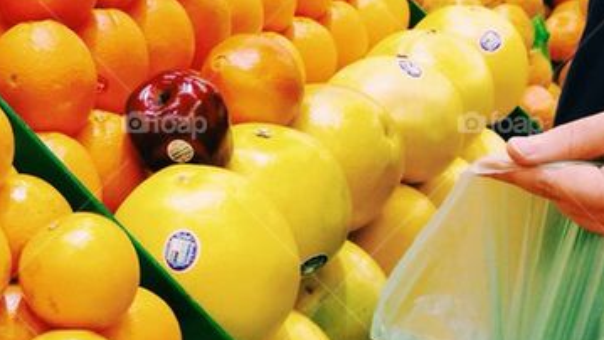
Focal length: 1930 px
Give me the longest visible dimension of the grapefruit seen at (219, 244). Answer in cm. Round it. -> 12
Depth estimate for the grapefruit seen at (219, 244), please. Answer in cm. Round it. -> 122
